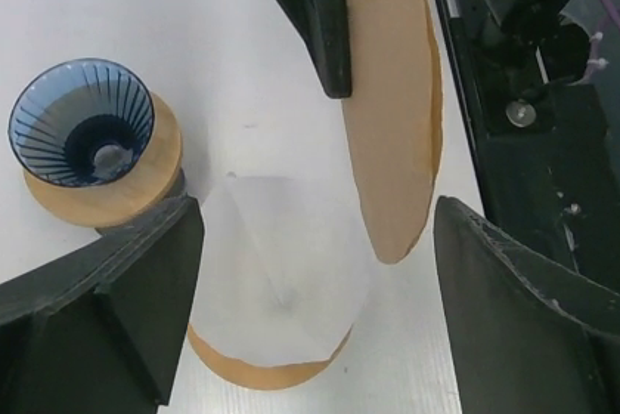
Project the fingertip-to-brown paper coffee filter at 393,107 vector onto the approach axis: how long is it?
A) 1.5 inches
B) 0.9 inches
C) 2.6 inches
=> A) 1.5 inches
Tell me which way, left or right, the TCP should go for the brown paper coffee filter at 393,107.
A) left
B) right
=> B) right
